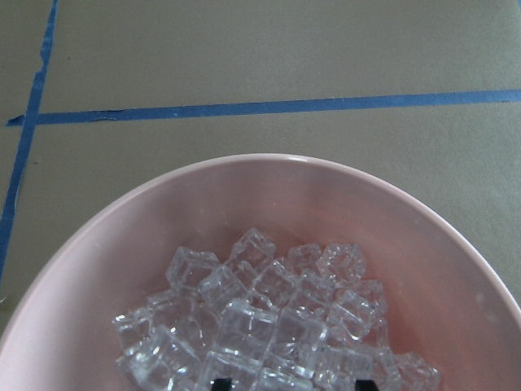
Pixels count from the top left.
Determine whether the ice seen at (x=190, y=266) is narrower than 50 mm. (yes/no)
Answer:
Yes
